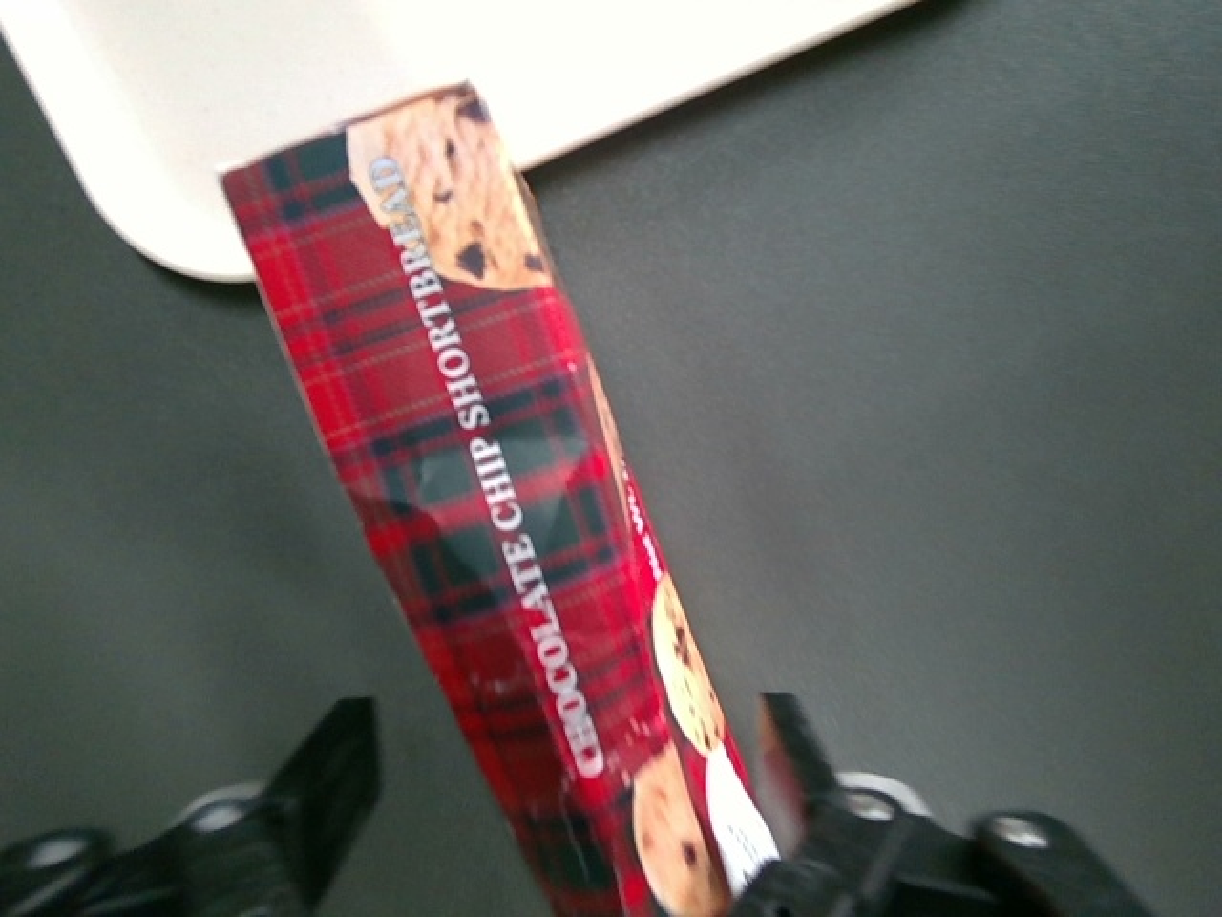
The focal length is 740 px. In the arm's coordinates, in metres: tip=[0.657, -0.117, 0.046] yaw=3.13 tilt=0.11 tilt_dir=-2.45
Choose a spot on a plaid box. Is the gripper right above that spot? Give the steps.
Plaid box: pixel (476, 476)
Where the gripper would land: (561, 705)
Error right in the image ~ -0.013 m
Error up in the image ~ 0.057 m
Image right, in the arm's axes = (cos(yaw), sin(yaw)) = (cos(3.13), sin(3.13)) = (-1.000, 0.012)
Image up, in the arm's axes = (-sin(yaw), cos(yaw)) = (-0.012, -1.000)
Move = error right * image right + error up * image up = -0.013 * (-1.000, 0.012) + 0.057 * (-0.012, -1.000) = (0.012, -0.057) m
Target = tip + move = (0.657, -0.117) + (0.012, -0.057) = (0.669, -0.174) m
Length of the move = sqrt(0.012**2 + (-0.057)**2) = 0.058 m
Lined up (within 0.02 m)? 0.058 >= 0.02, so no
